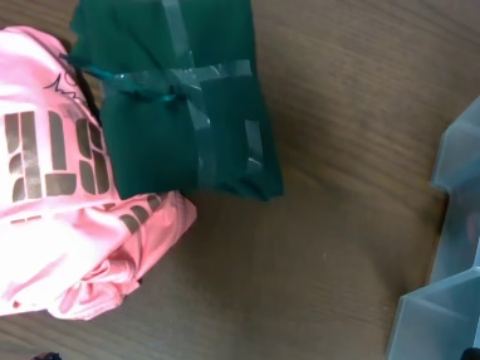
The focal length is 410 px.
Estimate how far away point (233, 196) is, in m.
0.329
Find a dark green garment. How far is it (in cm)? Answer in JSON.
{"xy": [170, 156], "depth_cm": 27.6}
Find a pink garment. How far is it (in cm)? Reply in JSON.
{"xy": [44, 244], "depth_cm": 26.1}
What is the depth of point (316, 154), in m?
0.349
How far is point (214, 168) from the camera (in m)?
0.289
